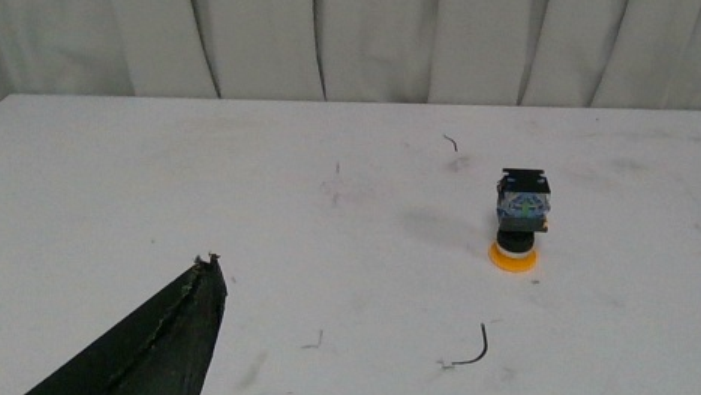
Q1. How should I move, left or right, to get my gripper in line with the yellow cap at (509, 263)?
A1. Right.

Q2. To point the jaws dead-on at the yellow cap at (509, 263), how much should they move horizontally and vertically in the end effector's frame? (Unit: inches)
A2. Right 2.9 in; down 9.8 in.

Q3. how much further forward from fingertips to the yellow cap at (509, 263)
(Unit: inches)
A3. Approximately 11.0 in.

